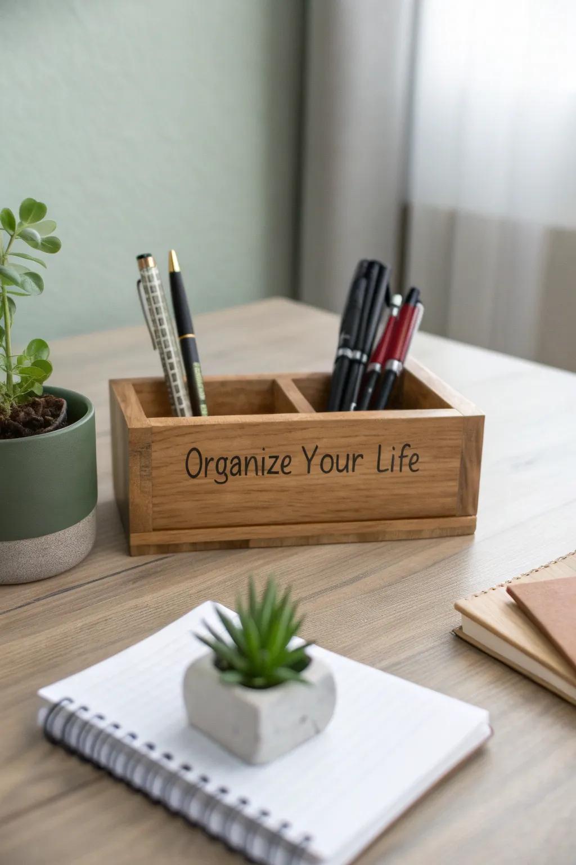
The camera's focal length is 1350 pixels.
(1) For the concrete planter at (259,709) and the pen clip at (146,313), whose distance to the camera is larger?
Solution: The pen clip is deeper.
